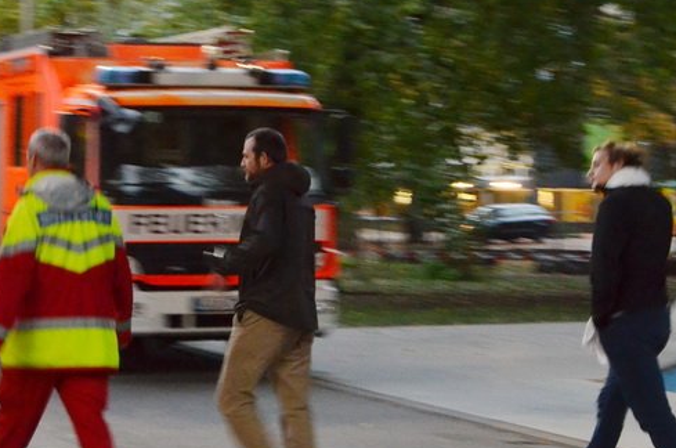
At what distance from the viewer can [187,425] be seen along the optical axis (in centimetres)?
1225

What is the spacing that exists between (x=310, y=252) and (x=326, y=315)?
6832 millimetres

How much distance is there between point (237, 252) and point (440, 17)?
15.6 metres

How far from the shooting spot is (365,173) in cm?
2427

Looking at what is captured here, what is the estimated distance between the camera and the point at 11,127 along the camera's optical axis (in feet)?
54.4

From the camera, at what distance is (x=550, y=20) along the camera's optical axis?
24285mm

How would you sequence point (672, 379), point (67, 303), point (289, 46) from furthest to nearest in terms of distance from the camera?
point (289, 46) → point (672, 379) → point (67, 303)

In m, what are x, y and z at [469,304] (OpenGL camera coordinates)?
(1.81, -1.12, -25.35)

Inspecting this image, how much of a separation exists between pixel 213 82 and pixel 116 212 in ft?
4.84

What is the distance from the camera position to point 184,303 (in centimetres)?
1504

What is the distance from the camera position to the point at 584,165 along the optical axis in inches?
1072

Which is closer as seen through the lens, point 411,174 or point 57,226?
point 57,226

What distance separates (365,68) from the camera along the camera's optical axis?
22.7 m

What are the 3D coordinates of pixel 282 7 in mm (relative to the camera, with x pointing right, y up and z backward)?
(-664, 2597, -21768)

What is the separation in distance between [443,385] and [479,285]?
1490 cm

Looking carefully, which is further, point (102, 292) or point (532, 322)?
point (532, 322)

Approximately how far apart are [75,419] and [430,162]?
56.7 feet

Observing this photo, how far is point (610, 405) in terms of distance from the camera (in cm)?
850

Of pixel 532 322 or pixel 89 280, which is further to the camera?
pixel 532 322

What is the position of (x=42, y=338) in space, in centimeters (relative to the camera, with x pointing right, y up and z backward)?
(-123, -48, -750)

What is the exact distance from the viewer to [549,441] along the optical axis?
11828 millimetres

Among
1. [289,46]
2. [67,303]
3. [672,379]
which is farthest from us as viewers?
[289,46]

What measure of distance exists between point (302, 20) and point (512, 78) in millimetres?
3859
